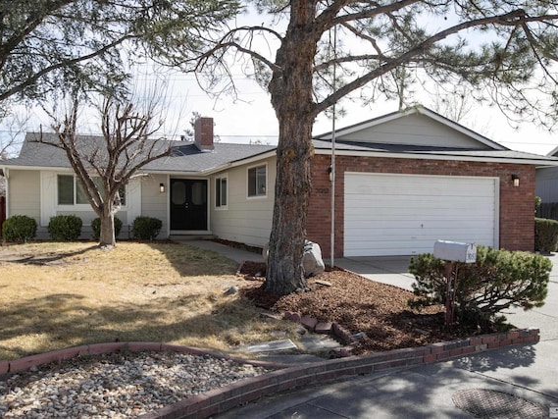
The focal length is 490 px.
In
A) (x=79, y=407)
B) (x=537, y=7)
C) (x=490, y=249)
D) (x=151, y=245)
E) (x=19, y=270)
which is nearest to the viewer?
(x=79, y=407)

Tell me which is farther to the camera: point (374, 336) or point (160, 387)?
point (374, 336)

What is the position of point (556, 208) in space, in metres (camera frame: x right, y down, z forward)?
(10.62, -0.04, 18.74)

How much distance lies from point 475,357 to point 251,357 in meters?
2.30

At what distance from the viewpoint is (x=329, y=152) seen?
11.2 meters

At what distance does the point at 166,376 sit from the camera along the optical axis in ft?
13.4

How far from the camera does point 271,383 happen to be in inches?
162

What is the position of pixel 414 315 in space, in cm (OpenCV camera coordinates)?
(173, 136, 627)

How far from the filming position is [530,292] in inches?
220

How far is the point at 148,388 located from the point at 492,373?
3.10m

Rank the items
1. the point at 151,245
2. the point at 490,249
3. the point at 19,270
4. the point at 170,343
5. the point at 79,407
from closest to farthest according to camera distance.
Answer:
1. the point at 79,407
2. the point at 170,343
3. the point at 490,249
4. the point at 19,270
5. the point at 151,245

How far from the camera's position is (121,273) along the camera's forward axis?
923 cm

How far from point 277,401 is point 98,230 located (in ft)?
43.9

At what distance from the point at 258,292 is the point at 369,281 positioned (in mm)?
2415

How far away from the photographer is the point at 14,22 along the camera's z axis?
19.7ft

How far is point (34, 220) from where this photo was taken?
51.8 feet

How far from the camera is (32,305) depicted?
583cm

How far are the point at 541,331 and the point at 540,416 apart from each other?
2669mm

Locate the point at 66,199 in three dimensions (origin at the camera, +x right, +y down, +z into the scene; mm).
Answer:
(-7230, -333, 16557)

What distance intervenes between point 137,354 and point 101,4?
5.08m

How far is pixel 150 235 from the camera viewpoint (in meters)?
16.8

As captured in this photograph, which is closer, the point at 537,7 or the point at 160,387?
the point at 160,387

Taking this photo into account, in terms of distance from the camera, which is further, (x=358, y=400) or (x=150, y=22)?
(x=150, y=22)
